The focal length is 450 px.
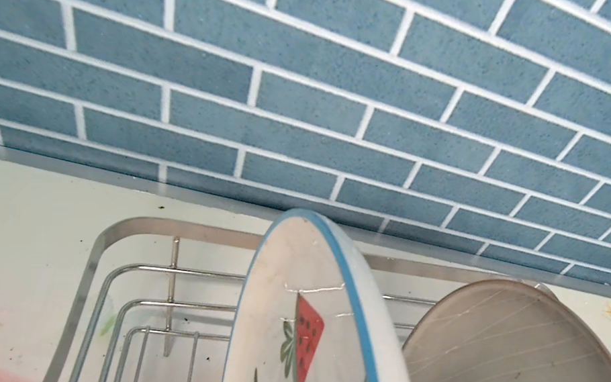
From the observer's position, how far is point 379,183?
0.442m

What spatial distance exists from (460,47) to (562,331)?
0.733 ft

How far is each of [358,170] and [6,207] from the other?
0.273 meters

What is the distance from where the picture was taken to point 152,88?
1.307ft

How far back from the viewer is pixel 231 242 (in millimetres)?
420

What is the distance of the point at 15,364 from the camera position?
0.327 metres

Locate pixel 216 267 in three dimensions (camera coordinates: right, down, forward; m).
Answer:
(-0.069, 0.062, 0.402)

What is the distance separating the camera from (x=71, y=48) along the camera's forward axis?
382 mm

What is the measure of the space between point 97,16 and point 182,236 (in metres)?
0.163

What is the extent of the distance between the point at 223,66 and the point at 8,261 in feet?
0.649

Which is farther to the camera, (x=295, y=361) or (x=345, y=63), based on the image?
(x=345, y=63)

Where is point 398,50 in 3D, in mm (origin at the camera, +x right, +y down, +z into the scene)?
(74, -100, 346)

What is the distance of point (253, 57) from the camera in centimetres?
36.7

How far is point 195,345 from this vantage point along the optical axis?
35.5 cm

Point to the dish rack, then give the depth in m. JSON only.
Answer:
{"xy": [59, 367], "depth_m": 0.330}

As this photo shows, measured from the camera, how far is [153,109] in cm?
41.2

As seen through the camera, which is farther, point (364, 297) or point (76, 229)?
point (76, 229)

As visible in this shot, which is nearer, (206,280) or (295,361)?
(295,361)
